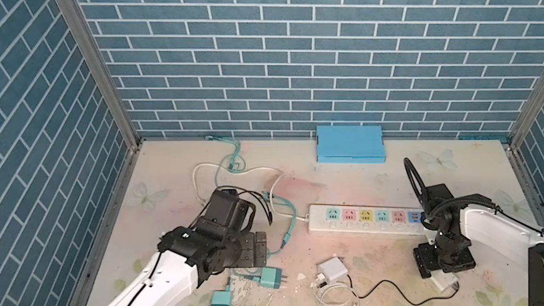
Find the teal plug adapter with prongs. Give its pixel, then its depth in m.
(272, 276), 0.923 m
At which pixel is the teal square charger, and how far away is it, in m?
(220, 301), 0.886 m
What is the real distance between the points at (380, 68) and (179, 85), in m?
0.558
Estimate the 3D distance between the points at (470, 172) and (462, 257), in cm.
40.3
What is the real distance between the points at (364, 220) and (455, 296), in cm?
27.2
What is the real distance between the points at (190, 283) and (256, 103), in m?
0.731
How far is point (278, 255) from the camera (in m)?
0.989
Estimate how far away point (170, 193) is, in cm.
110.4
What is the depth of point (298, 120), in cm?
123.4
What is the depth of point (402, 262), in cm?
98.2
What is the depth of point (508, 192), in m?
1.128
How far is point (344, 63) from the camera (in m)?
1.070
